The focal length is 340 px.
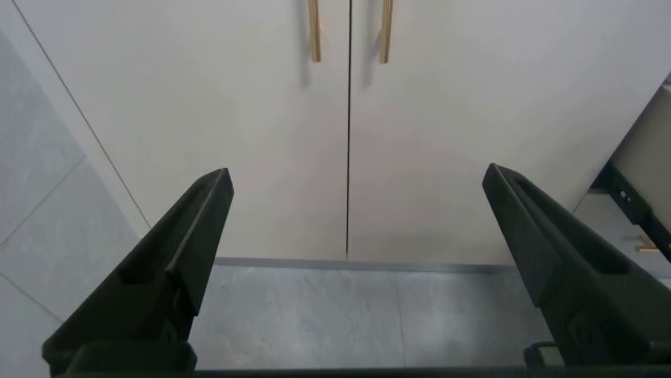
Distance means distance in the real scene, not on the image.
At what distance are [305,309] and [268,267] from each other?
0.163m

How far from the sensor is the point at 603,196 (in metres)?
0.589

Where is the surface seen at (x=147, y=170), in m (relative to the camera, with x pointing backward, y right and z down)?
(-0.594, -0.325, -0.037)

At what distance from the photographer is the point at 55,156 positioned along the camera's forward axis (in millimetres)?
514

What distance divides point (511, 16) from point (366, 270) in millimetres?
669

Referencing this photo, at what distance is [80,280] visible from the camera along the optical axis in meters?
0.569

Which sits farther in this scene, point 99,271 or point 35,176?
point 99,271

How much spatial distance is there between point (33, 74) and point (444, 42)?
0.554 metres

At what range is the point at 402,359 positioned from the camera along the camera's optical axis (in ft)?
2.406

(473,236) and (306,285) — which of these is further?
(306,285)

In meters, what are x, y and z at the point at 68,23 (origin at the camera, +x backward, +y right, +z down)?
(-0.417, -0.326, -0.207)

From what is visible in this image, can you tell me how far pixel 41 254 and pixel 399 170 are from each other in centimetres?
55.7

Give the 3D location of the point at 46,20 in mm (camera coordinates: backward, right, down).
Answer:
(-417, -352, -210)

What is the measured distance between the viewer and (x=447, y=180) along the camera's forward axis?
58.0 centimetres

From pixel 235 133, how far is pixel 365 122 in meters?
0.201

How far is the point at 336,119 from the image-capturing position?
500 millimetres

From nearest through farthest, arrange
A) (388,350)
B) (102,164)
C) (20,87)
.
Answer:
(20,87) → (102,164) → (388,350)

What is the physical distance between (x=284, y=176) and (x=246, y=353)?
1.416 ft

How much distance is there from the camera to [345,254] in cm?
75.6

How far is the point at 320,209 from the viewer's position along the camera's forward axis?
0.649 metres

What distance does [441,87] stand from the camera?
1.500 feet

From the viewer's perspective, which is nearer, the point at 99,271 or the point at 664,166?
the point at 664,166

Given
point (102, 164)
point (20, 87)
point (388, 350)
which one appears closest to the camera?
point (20, 87)
